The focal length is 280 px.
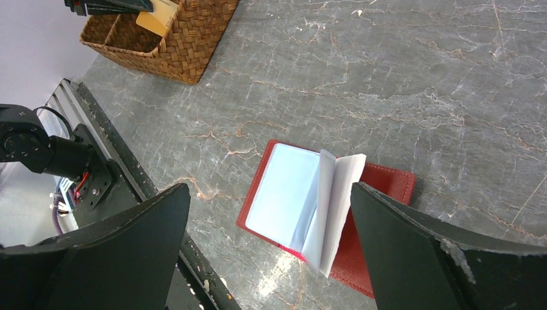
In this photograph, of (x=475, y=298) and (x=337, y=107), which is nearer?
(x=475, y=298)

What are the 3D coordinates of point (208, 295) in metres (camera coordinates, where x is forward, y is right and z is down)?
(0.310, -0.072, 0.156)

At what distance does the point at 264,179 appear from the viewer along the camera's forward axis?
0.983 feet

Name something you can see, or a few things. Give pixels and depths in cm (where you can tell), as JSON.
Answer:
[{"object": "pale blue-grey card", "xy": [284, 194], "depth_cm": 28.2}, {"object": "dark red leather-like card holder", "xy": [383, 183]}]

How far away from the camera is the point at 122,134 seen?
0.476 metres

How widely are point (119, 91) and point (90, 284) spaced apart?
1.766ft

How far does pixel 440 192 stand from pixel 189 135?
1.013 feet

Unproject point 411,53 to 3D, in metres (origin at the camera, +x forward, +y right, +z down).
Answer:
(0.272, 0.137, -0.101)

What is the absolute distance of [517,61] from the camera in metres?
0.227

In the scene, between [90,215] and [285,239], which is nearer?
[285,239]

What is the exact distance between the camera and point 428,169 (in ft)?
0.772

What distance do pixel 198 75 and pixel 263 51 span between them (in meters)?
0.108

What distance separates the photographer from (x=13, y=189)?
616 mm

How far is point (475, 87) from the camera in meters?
0.236

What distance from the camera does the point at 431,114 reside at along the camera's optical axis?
24.7cm

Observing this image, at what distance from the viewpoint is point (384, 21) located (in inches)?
11.68

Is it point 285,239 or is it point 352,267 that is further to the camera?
point 285,239

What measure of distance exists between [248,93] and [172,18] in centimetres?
13.5
